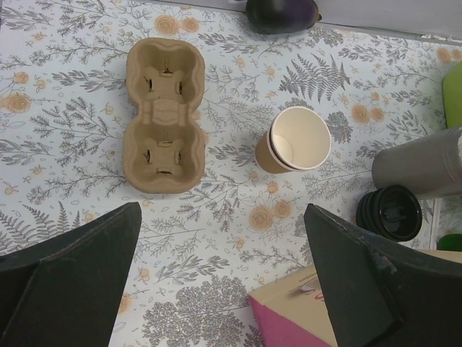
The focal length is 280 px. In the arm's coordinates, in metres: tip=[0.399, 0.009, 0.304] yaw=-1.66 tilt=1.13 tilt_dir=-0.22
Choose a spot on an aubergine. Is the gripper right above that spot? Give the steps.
Aubergine: at (270, 16)
Going straight down, the gripper lands at: (172, 231)
Error right in the picture ≈ 0.137 m
Error up in the picture ≈ 0.347 m
Picture right, in the arm's axes = (cos(yaw), sin(yaw)) = (cos(-1.66), sin(-1.66)) = (-0.089, -0.996)
Picture up, in the arm's axes = (-sin(yaw), cos(yaw)) = (0.996, -0.089)
Move = error right · picture right + error up · picture up = 0.137 · (-0.089, -0.996) + 0.347 · (0.996, -0.089) = (0.333, -0.167) m
Target = tip + move = (0.399, 0.009) + (0.333, -0.167) = (0.732, -0.158) m
Distance to move = √(0.333² + (-0.167)²) = 0.373 m
Lined up (within 0.02 m)? 0.373 ≥ 0.02, so no
